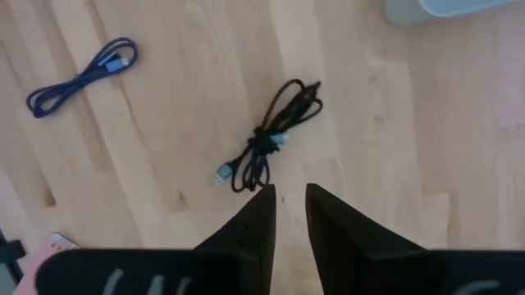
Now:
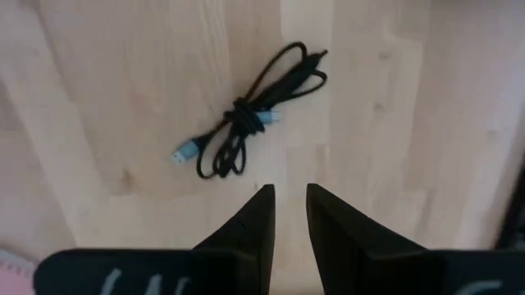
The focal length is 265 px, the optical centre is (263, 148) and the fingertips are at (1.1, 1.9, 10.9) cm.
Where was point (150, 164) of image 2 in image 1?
[197, 185]
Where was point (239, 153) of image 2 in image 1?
[263, 170]
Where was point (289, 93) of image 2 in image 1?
[296, 119]
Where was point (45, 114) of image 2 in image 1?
[126, 156]
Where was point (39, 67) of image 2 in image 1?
[123, 124]
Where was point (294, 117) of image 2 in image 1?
[306, 137]
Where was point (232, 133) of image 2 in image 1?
[255, 155]
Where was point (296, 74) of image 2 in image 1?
[298, 104]
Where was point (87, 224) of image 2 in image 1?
[155, 235]
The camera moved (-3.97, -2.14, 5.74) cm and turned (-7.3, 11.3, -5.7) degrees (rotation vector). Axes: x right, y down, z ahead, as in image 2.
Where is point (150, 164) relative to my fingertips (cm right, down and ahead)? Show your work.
Match in image 1: (197, 185)
Lens distortion: small
Without the rotation = (197, 185) rotated by (7.3, -11.3, 5.7) degrees = (137, 143)
Shift in y = 143 − 164 = -21 px
Pixels from centre = 143 − 148 = -5 px
Depth = (focal length × move down − pixels from centre × move ahead) ÷ shift = (265 × (-2.14) − (-5) × 5.74) ÷ (-21) = (-567.1 − (-28.7)) ÷ (-21) = -538.4 ÷ (-21) = 25.6 cm
Right of the camera = (x − centre x) × depth ÷ focal length = (150 − 263) × 25.6 ÷ 265 = -10.9 cm
Down from the camera = (y − centre y) × depth ÷ focal length = (164 − 148) × 25.6 ÷ 265 = 1.5 cm
Offset = (right, down, depth) − fingertips = (-10.9, 1.5, 25.6) − (1.1, 1.9, 10.9) = (-12.0, -0.4, 14.7) cm
Would the fingertips close on that exact spot? no
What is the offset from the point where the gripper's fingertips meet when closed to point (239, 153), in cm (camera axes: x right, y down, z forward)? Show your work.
Match in image 1: (263, 170)
Lens distortion: small
Without the rotation = (263, 170) rotated by (7.3, -11.3, 5.7) degrees = (210, 133)
Shift in x = 210 − 239 = -29 px
Pixels from centre = 210 − 263 = -53 px
Depth = (focal length × move right − pixels from centre × move ahead) ÷ shift = (265 × (-3.97) − (-53) × 5.74) ÷ (-29) = (-1052.05 − (-304.22)) ÷ (-29) = -747.83 ÷ (-29) = 25.8 cm
Right of the camera = (x − centre x) × depth ÷ focal length = (239 − 263) × 25.8 ÷ 265 = -2.3 cm
Down from the camera = (y − centre y) × depth ÷ focal length = (153 − 148) × 25.8 ÷ 265 = 0.5 cm
Offset = (right, down, depth) − fingertips = (-2.3, 0.5, 25.8) − (1.1, 1.9, 10.9) = (-3.4, -1.4, 14.9) cm
Would the fingertips close on that exact spot? no
